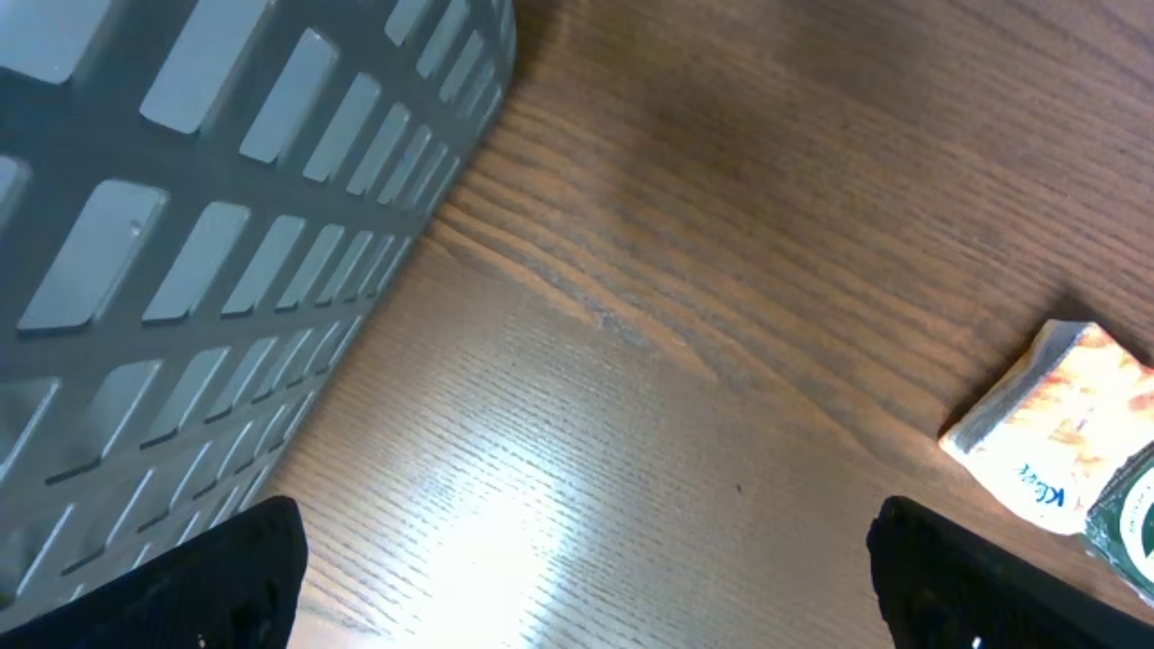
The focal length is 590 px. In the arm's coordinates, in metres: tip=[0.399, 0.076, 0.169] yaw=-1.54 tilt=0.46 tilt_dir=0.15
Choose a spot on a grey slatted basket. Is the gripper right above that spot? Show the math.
Grey slatted basket: pixel (242, 134)
Going straight down, the gripper lands at: (602, 397)
Offset right in the picture ≈ -0.068 m
Offset up in the picture ≈ 0.071 m
Picture right, in the arm's axes = (cos(yaw), sin(yaw)) = (cos(-1.54), sin(-1.54)) = (0.031, -1.000)
Picture up, in the arm's axes = (-sin(yaw), cos(yaw)) = (1.000, 0.031)
Move = offset right × picture right + offset up × picture up = -0.068 × (0.031, -1.000) + 0.071 × (1.000, 0.031) = (0.069, 0.070) m
Target = tip + move = (0.399, 0.076) + (0.069, 0.070) = (0.468, 0.146) m
Distance to move = √(0.069² + 0.070²) = 0.098 m
Lined up (within 0.02 m)? 0.098 ≥ 0.02, so no
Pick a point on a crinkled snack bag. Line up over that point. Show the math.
Crinkled snack bag: pixel (1059, 424)
Going straight down, the gripper lands at: (602, 397)
Offset right in the picture ≈ 0.183 m
Offset up in the picture ≈ -0.004 m
Picture right, in the arm's axes = (cos(yaw), sin(yaw)) = (cos(-1.54), sin(-1.54)) = (0.031, -1.000)
Picture up, in the arm's axes = (-sin(yaw), cos(yaw)) = (1.000, 0.031)
Move = offset right × picture right + offset up × picture up = 0.183 × (0.031, -1.000) + (-0.004) × (1.000, 0.031) = (0.002, -0.183) m
Target = tip + move = (0.399, 0.076) + (0.002, -0.183) = (0.401, -0.107) m
Distance to move = √(0.002² + (-0.183)²) = 0.183 m
Lined up before moving (within 0.02 m)? 0.183 ≥ 0.02, so no
